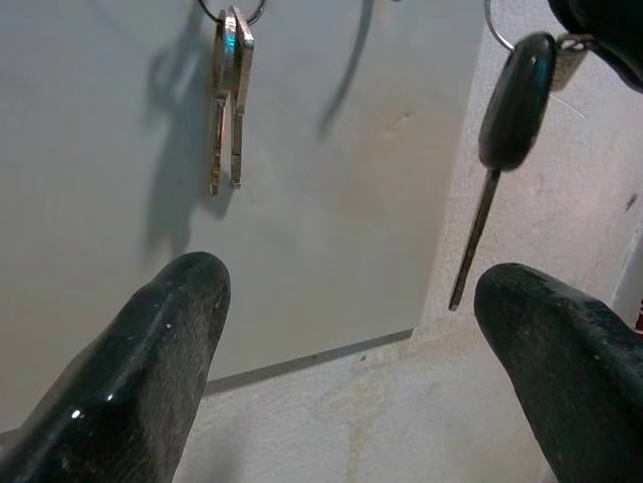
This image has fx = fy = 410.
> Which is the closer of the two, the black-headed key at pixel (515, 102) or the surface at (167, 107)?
black-headed key at pixel (515, 102)
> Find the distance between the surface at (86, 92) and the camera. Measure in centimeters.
11.7
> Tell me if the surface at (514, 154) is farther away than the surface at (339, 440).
Nope
